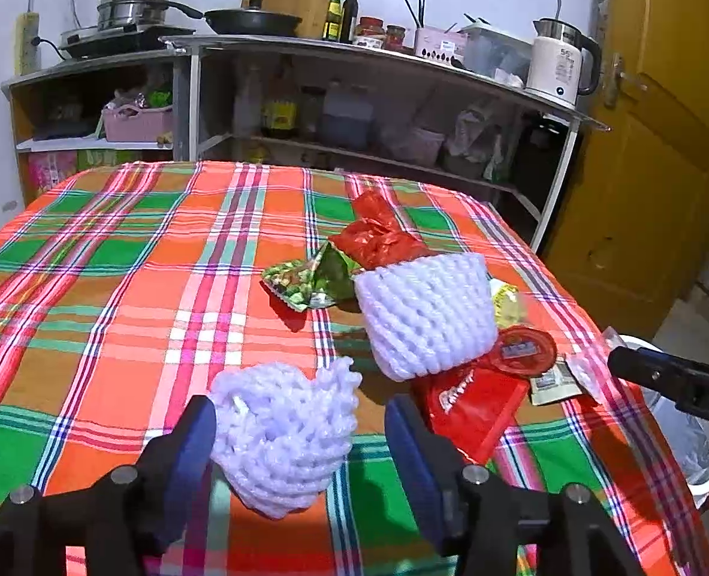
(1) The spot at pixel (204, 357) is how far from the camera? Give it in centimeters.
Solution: Looking through the camera, the spot at pixel (204, 357) is about 18.4 centimeters away.
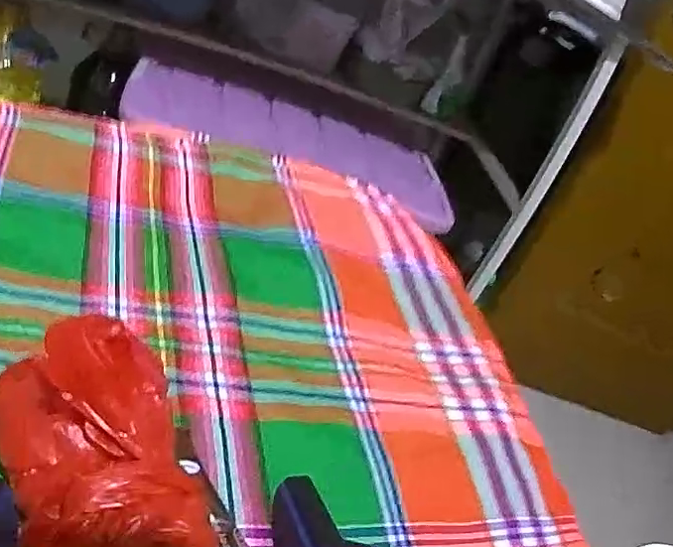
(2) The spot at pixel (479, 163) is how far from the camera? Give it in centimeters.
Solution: Looking through the camera, the spot at pixel (479, 163) is about 112.3 centimeters away.
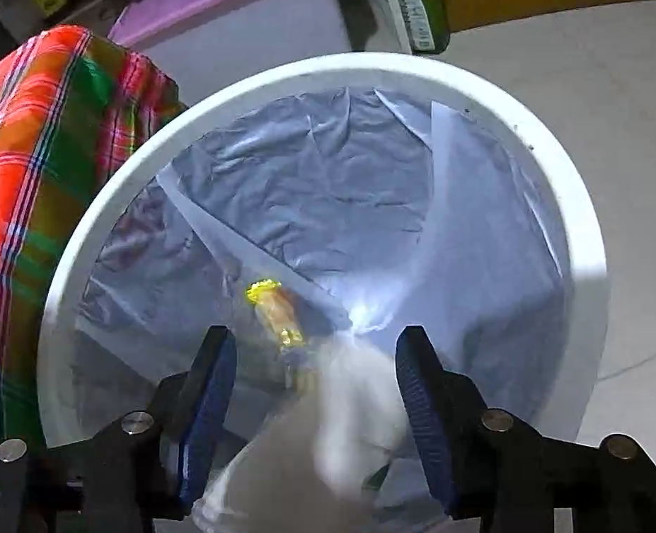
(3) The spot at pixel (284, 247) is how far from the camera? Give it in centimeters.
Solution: Looking through the camera, the spot at pixel (284, 247) is about 30.9 centimeters away.
